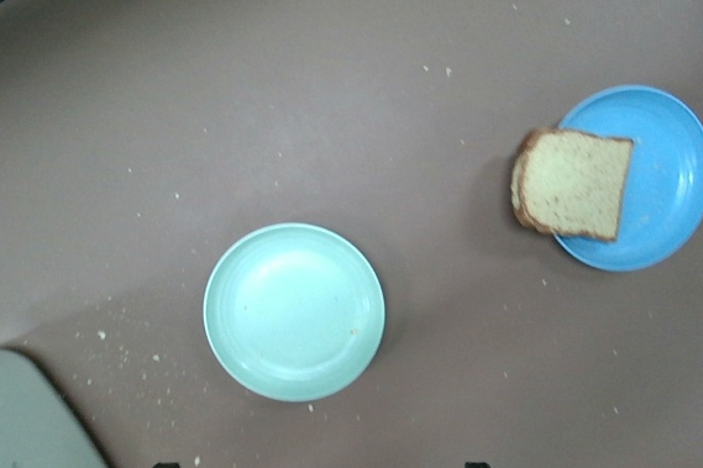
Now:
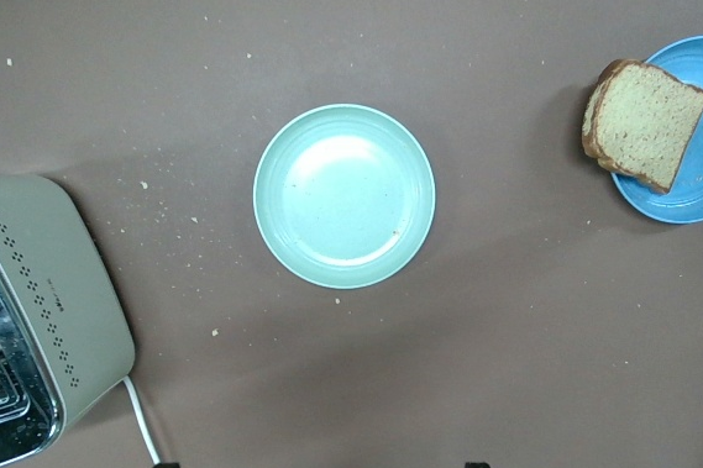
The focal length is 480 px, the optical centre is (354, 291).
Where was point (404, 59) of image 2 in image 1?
[327, 168]
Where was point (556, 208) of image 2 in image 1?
[508, 275]
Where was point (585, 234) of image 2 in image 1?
[543, 294]
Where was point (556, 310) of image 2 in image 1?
[532, 374]
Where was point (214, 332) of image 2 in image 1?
[196, 461]
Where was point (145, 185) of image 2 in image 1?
[102, 335]
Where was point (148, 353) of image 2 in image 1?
out of view
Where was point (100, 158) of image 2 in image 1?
[55, 318]
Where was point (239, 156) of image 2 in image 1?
[186, 289]
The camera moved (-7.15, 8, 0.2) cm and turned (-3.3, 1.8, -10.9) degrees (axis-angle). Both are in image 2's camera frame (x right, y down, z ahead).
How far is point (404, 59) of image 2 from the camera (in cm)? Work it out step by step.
Match in image 1: (327, 168)
Lens distortion: small
Without the rotation = (327, 168) rotated by (3.3, -1.8, 10.9) degrees = (338, 134)
Parallax in y = 134 - 59 = 75 px
Pixels from centre = 134 - 291 = -157 px
Depth = (focal length * move down - pixels from centre * move ahead) / parallax = (480 * 8 - (-157) * 0.2) / 75 = (3840 - (-31.4)) / 75 = 3871.4 / 75 = 51.6 cm
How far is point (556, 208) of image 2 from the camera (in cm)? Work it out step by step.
Match in image 1: (508, 275)
Lens distortion: small
Without the rotation = (508, 275) rotated by (3.3, -1.8, 10.9) degrees = (495, 276)
Parallax in y = 276 - 208 = 68 px
Pixels from centre = 276 - 291 = -15 px
Depth = (focal length * move down - pixels from centre * move ahead) / parallax = (480 * 8 - (-15) * 0.2) / 68 = (3840 - (-3)) / 68 = 3843 / 68 = 56.5 cm
